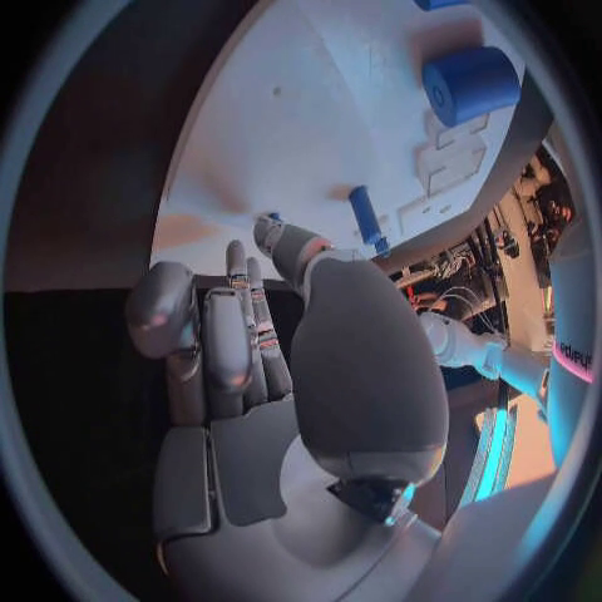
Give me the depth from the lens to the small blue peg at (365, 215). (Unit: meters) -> 0.122m
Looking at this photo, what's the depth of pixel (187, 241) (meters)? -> 0.136m
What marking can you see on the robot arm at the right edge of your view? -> It has dark lettering beside a glowing pink band.
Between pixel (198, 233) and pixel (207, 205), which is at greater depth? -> Pixel (198, 233)
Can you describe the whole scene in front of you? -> A grey robotic hand with jointed fingers reaches toward a pale work surface that holds several blue pieces and has recessed shapes. Another robot arm is on the right, with a cluttered area of cables and equipment behind it. The view is round, with a dark border.
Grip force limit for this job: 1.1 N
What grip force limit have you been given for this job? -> My grip force limit for this job is 1.1 N.
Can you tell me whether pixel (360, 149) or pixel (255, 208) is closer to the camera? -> Pixel (360, 149)
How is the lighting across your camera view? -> Uneven and dim, with dark edges.
